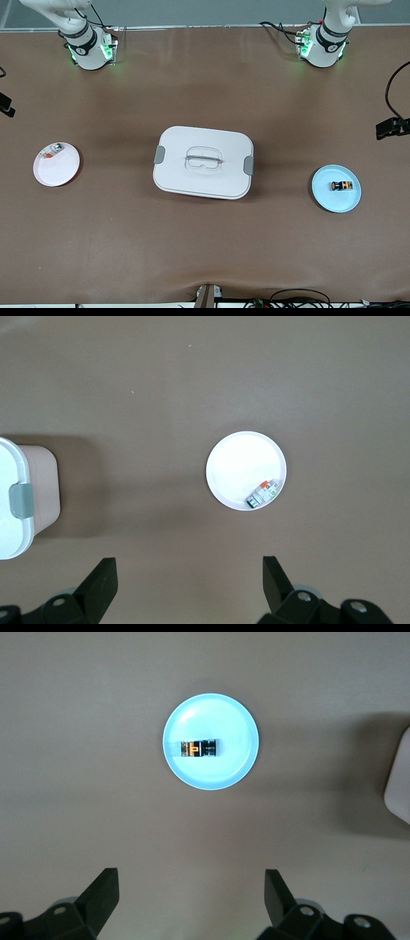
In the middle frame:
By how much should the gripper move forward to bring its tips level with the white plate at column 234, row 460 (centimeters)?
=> That'd be 42.4 cm.
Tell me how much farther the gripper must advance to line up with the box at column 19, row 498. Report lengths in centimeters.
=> Roughly 29.0 cm ahead of the tips.
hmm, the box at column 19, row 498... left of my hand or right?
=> left
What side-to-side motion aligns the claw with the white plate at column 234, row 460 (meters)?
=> From here, 0.079 m right.
